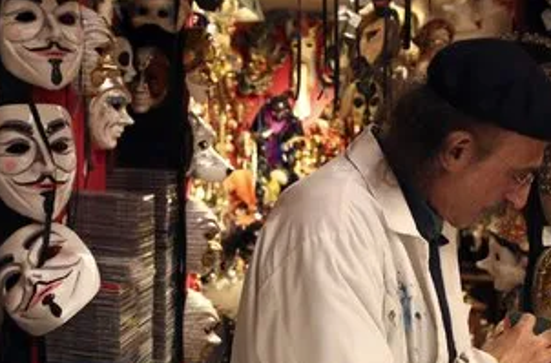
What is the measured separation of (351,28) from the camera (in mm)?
5991

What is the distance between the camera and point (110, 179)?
157 inches

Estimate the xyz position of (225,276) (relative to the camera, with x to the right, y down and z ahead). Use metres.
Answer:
(-0.23, 0.44, 4.94)

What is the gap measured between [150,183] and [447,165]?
2576 mm

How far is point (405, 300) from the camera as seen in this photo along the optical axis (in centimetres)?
156

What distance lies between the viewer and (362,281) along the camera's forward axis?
143 cm

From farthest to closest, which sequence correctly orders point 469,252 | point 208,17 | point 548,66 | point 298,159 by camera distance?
1. point 298,159
2. point 208,17
3. point 469,252
4. point 548,66

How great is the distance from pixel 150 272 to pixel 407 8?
4.78ft

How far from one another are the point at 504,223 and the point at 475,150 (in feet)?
6.01

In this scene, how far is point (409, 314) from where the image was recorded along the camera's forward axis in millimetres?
1559

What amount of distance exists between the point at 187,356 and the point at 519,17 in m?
2.10

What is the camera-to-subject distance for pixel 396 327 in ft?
5.03

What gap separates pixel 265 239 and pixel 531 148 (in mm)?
399

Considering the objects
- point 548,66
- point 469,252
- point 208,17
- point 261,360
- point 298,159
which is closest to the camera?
point 261,360

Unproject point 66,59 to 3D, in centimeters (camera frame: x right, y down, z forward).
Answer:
(-50, -30, 256)

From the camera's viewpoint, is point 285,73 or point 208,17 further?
point 285,73

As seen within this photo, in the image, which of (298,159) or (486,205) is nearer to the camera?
(486,205)

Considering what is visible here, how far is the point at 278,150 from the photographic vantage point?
309 inches

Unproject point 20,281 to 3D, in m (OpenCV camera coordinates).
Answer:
(-0.61, 0.24, 2.55)

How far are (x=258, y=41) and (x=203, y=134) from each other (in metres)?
2.54

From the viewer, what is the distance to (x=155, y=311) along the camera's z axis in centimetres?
381

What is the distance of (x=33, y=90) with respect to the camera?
2907 mm

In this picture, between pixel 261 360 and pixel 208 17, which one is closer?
pixel 261 360
